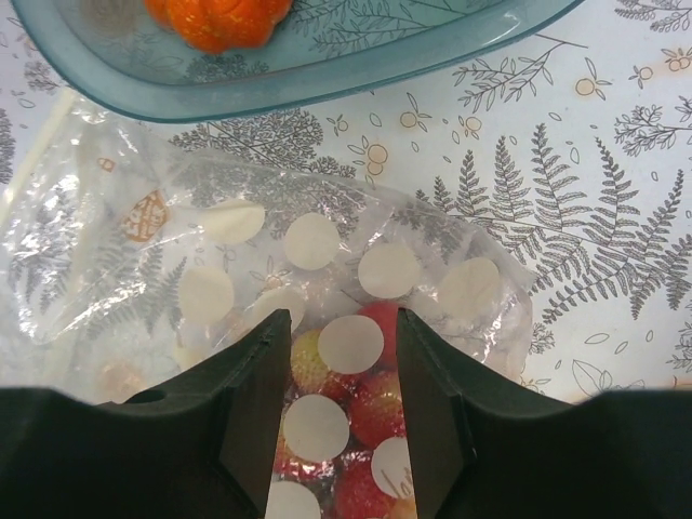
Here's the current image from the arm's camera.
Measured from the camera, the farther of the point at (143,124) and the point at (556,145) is the point at (143,124).
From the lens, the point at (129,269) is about 269 mm away.
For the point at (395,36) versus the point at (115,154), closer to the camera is the point at (395,36).
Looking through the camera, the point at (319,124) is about 234 mm away.
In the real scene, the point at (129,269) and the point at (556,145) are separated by 260 mm, point to point.
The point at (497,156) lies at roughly 222 mm from the camera.
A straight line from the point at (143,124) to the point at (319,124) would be 108 mm long.
